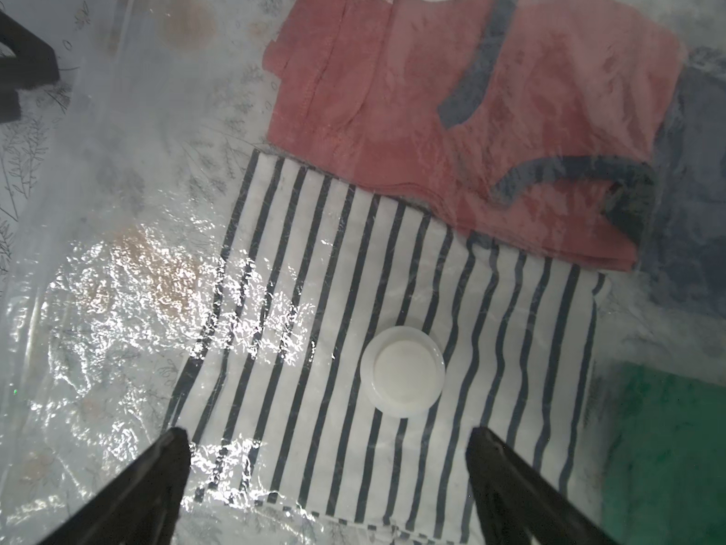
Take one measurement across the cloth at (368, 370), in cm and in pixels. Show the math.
Real size ≈ 26.8 cm
Edge pixels: (207, 317), (576, 440)
Size in pixels = √((576 − 207)² + (440 − 317)²) = 389 px
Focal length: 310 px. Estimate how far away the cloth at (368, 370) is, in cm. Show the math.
Distance from the camera = focal length × real size / size in pixels = 310 × 26.8 / 389 = 21.4 cm
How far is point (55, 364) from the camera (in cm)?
20.4
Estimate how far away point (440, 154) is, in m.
0.214
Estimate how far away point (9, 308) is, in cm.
20.6
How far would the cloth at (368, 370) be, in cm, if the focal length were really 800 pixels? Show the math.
Distance from the camera = focal length × real size / size in pixels = 800 × 26.8 / 389 = 55.1 cm
